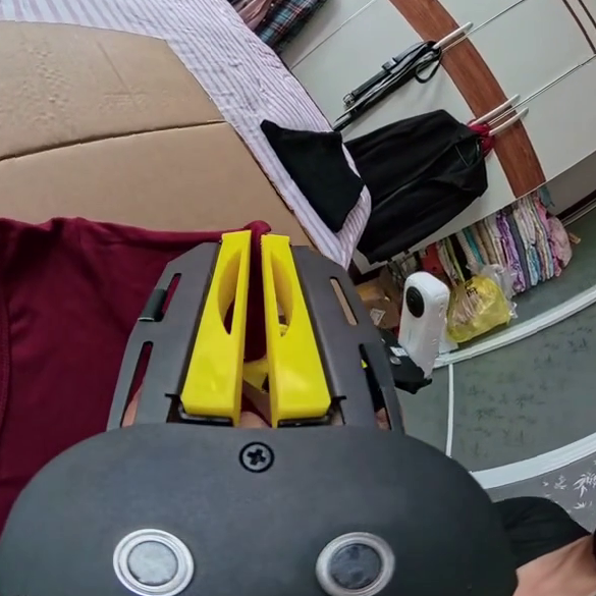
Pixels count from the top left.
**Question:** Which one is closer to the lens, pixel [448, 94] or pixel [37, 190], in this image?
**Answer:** pixel [37, 190]

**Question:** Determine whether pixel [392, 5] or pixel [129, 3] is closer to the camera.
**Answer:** pixel [129, 3]

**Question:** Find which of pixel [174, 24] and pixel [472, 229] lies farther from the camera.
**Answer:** pixel [472, 229]

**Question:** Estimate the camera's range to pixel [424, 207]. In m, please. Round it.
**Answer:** 2.0

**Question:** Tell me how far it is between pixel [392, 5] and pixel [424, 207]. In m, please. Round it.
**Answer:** 1.6

